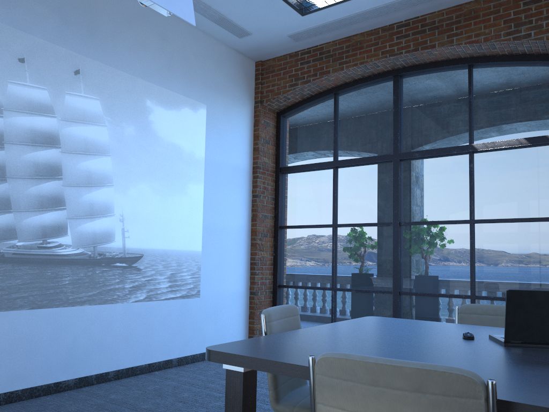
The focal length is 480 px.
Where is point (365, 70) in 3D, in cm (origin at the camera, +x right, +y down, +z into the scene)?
(113, -192, 592)

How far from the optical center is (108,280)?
15.3 feet

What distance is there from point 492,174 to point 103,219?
4.13m

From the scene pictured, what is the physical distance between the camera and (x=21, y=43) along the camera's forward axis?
4.04 m

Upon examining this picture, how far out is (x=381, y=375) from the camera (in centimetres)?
138

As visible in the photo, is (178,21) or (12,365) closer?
(12,365)

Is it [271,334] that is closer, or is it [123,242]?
[271,334]

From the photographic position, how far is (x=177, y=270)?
5.40m

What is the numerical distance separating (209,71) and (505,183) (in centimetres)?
371

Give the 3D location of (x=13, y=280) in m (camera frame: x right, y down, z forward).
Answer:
(-2.16, 0.46, 3.93)

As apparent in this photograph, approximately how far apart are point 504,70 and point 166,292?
4.46 metres

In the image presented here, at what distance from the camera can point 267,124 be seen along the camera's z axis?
672cm

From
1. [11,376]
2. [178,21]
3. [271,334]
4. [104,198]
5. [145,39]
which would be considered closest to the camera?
[271,334]

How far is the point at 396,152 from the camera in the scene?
5.81 metres

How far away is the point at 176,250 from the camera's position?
5394 mm

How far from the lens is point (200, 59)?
580cm

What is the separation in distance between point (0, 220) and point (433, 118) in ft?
15.3

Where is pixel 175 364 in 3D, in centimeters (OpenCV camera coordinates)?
(-111, 156, 532)

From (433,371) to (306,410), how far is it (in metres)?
1.47

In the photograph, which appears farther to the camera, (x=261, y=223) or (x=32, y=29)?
(x=261, y=223)

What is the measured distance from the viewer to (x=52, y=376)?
4184mm

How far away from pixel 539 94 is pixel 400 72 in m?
1.57

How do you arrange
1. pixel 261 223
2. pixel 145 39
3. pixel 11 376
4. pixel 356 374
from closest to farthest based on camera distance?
pixel 356 374
pixel 11 376
pixel 145 39
pixel 261 223
